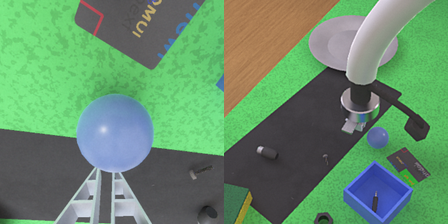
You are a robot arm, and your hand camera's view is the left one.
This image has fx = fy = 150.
Which is closest to the camera between the ball at column 115, row 133 and the plug at column 208, row 216? Answer: The ball
Which is closest to the camera between the spot at pixel column 73, row 62 and the bolt at column 200, row 171? Answer: The spot at pixel column 73, row 62
Which is closest to the camera between the spot at pixel column 27, row 69 and the spot at pixel column 204, row 4? Answer: The spot at pixel column 204, row 4
Which is closest to the camera between the spot at pixel column 32, row 133 and the spot at pixel column 42, row 214? Answer: The spot at pixel column 32, row 133
Which is closest to the camera between the spot at pixel column 161, row 94 and the spot at pixel column 178, row 212? Answer: The spot at pixel column 161, row 94
Measure the spot at pixel column 73, row 62 to the bolt at column 200, row 171, straight line. (Unit: inches) Answer: 6.5 in
What's the length of the vector from the plug at column 208, row 216 to the ball at column 115, row 133, in inches? Answer: 9.2 in
